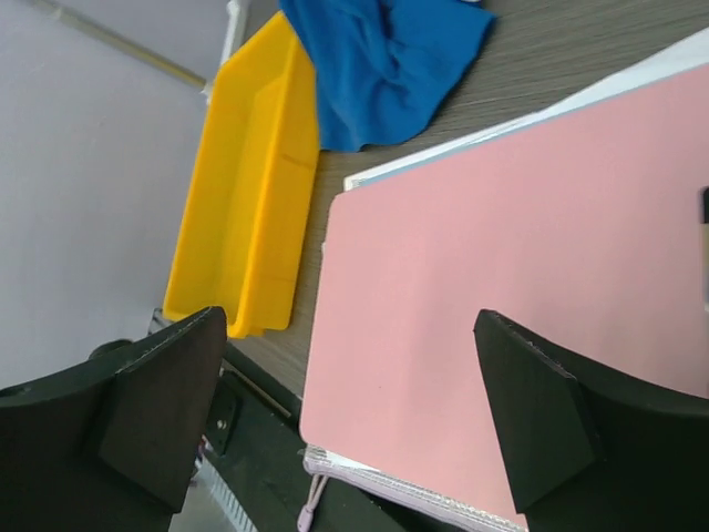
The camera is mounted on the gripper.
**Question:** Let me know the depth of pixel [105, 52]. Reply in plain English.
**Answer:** I'd estimate 0.700 m.

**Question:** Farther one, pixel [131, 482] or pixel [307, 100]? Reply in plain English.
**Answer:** The more distant is pixel [307, 100].

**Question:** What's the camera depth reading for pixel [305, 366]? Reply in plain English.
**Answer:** Pixel [305, 366] sits about 0.418 m away.

